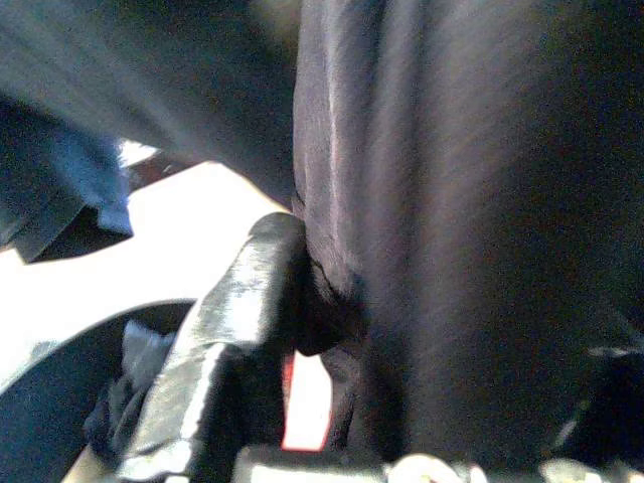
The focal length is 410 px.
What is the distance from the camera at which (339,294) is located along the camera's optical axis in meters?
0.07

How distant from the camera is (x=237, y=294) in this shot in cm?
6.2

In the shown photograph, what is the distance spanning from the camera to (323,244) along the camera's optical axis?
0.246 ft

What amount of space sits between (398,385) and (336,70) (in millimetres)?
51

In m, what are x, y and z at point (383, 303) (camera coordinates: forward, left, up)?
(0.061, -0.010, -0.010)

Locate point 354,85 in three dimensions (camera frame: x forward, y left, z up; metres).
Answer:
(0.062, -0.005, 0.023)

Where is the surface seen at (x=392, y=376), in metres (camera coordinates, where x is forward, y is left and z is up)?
(0.064, -0.012, -0.022)

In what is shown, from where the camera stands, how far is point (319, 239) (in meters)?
0.08

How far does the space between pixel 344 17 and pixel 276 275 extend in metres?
0.04

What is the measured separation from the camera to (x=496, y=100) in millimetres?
57

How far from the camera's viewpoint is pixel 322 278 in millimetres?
76

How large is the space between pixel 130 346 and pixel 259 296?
0.44 m

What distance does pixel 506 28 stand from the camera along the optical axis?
5.3 cm

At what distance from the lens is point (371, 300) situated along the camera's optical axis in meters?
0.06

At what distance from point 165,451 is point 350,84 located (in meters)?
0.06

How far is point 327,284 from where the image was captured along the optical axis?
7.5 cm
